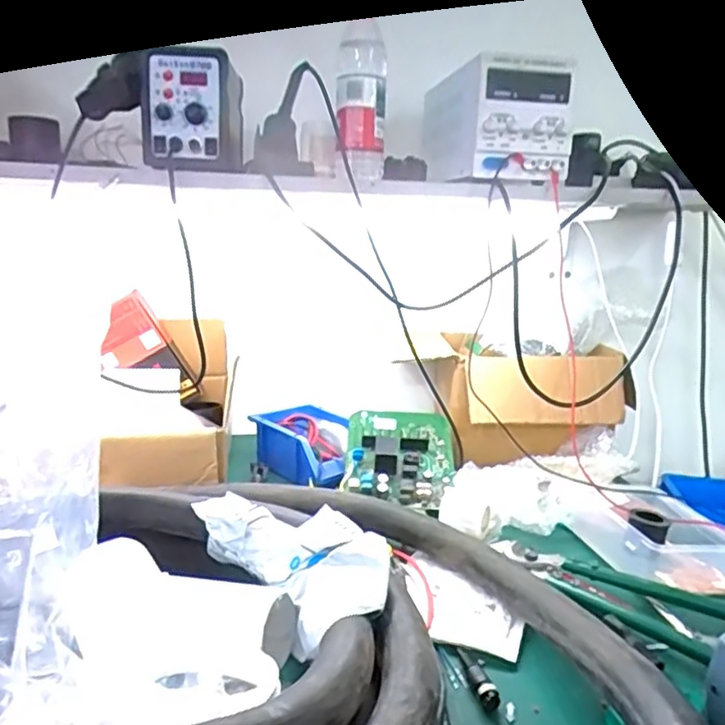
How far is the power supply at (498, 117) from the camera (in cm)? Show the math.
Edge pixels: (423, 115), (571, 115)
True span ≈ 21.2 cm
Span in the image = 571 - 423 = 148 px
Focal length ≈ 640 px
Depth = focal length × true span / span in the image = 640 × 21.2 / 148 = 91.7 cm
